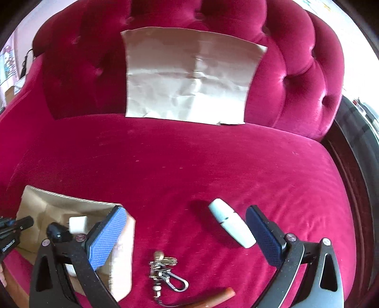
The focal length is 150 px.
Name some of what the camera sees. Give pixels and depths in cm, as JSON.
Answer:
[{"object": "white tube", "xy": [230, 226], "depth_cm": 19.4}]

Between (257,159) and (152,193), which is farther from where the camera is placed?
(257,159)

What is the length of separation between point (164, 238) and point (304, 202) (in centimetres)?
29.2

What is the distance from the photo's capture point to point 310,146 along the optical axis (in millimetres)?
343

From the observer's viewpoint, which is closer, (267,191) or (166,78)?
(267,191)

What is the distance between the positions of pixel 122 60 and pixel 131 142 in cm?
22.3

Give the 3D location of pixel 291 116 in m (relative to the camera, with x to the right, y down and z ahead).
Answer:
(0.316, -0.151, 0.348)

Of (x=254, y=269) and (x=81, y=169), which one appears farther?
(x=81, y=169)

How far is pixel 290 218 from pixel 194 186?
198 mm

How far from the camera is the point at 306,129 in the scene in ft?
1.205

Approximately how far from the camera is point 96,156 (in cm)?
26.9

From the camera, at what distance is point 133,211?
21.4 centimetres

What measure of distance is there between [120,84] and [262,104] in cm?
38.6

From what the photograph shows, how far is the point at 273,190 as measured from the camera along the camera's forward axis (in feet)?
0.812

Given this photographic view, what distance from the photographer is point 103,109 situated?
0.370 meters

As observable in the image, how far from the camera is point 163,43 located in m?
0.223

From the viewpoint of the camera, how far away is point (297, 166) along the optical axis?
28.6 cm

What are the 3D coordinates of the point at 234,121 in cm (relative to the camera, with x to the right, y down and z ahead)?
(11.8, -11.4, 34.7)
